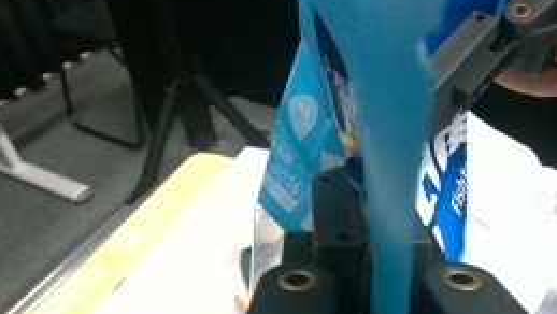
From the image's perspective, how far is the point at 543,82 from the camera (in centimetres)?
21.0

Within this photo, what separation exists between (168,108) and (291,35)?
47.7 centimetres

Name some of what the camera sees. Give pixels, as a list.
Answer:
- blue bag [392,149]

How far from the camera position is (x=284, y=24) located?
1.547 meters

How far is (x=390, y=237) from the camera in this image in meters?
0.067

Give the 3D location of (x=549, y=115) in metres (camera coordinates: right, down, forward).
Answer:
(0.724, -0.113, 1.207)

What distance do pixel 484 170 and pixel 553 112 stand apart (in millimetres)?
916

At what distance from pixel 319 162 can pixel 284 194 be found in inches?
0.96

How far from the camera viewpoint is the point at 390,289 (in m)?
0.068

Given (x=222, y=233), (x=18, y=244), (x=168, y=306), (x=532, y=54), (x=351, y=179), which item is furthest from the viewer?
(x=18, y=244)

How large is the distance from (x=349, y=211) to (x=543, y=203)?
37.9cm

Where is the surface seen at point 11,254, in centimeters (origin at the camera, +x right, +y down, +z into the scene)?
(-81.1, 30.1, 145.5)

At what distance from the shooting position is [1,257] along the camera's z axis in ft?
4.754

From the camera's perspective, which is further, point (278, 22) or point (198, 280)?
point (278, 22)

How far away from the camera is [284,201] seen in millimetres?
162

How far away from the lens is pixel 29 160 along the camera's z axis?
6.081 ft

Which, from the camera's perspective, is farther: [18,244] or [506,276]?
[18,244]

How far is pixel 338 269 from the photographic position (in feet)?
0.260
